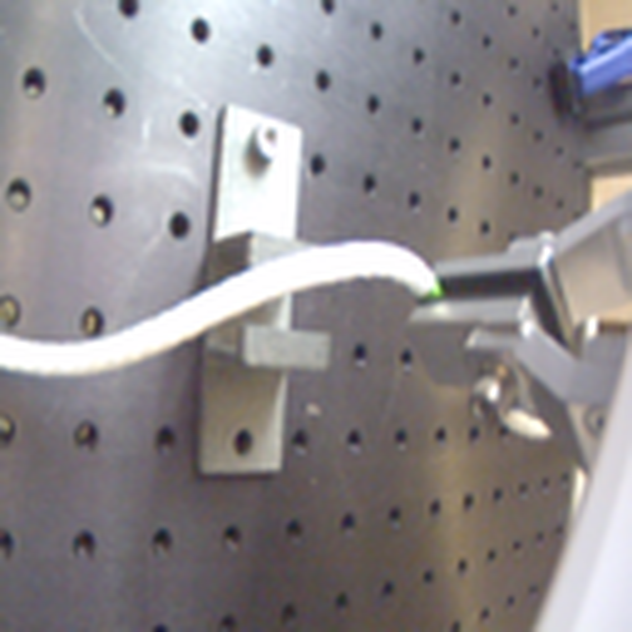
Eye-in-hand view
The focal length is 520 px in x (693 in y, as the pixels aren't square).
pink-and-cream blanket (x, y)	Not visible
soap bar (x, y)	No soap bar visible
the spot at column 471, row 56 z-depth	23.3 centimeters
closest between the fixture at column 254, row 283 and the spot at column 145, row 229	The fixture at column 254, row 283
